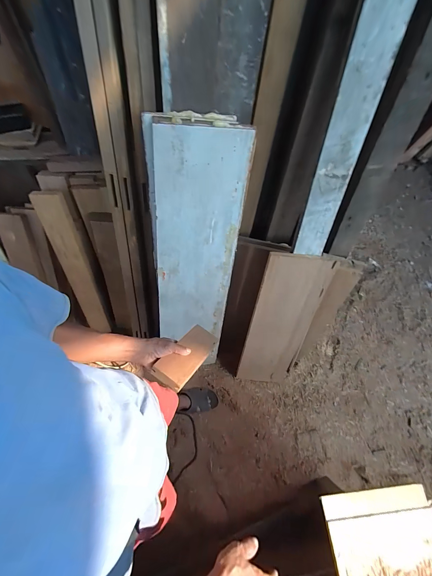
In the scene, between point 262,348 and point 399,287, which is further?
point 399,287

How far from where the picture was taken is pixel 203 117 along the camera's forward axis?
0.637m

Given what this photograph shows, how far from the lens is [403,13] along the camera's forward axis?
0.521 metres

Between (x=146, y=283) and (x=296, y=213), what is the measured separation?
0.691 m

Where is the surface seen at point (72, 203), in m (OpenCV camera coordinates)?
(-0.560, -0.328, 0.973)

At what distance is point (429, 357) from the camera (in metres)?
1.528

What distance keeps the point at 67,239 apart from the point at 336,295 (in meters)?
1.145

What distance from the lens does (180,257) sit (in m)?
0.889

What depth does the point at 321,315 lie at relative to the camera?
119.5 cm

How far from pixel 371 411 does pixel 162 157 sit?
1.606 m

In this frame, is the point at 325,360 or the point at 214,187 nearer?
the point at 214,187

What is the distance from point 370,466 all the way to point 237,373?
2.540ft

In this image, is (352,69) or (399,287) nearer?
(352,69)

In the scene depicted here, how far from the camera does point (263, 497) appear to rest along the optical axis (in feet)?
3.618

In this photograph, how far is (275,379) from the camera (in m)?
1.390

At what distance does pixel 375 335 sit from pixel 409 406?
1.364 ft

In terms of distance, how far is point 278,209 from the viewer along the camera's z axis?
1019 mm

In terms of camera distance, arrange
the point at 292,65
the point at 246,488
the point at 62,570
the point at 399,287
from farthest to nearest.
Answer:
the point at 399,287 > the point at 246,488 > the point at 292,65 > the point at 62,570

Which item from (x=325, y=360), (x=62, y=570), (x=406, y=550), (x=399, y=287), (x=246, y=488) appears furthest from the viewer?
(x=399, y=287)

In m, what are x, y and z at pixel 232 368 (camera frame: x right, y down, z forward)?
(0.092, 0.436, 1.357)

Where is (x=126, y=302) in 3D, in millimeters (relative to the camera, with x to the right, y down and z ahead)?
(-419, 67, 1168)

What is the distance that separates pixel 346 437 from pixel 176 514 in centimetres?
89.4

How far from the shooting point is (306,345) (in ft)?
4.740
